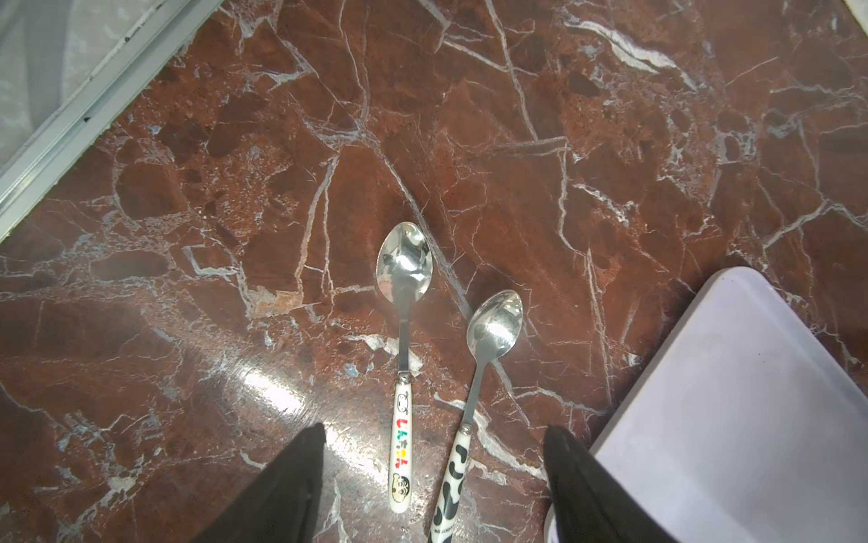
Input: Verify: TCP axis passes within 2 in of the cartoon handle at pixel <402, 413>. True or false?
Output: False.
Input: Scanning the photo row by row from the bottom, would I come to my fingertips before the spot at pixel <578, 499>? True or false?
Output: False.
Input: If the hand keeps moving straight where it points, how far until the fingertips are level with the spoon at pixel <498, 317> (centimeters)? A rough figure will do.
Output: 10 cm.
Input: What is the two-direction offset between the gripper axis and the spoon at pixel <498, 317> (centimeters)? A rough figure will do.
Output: Right by 4 cm, down by 3 cm.
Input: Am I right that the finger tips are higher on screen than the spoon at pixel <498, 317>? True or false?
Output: False.
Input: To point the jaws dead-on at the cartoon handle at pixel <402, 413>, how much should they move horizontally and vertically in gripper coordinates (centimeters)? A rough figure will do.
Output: Left by 2 cm, down by 8 cm.
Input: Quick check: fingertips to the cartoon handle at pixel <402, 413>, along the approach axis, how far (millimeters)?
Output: 78 mm.
